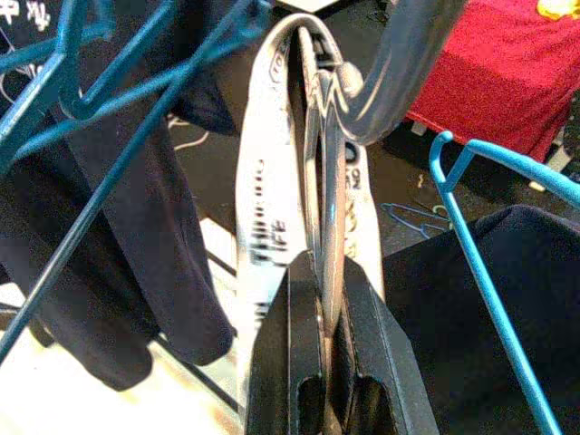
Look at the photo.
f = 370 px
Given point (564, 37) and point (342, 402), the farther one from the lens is point (564, 37).
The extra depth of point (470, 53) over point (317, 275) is 37.2 inches.
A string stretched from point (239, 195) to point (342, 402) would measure 3.1 inches.
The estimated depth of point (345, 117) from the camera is 2.5 inches.
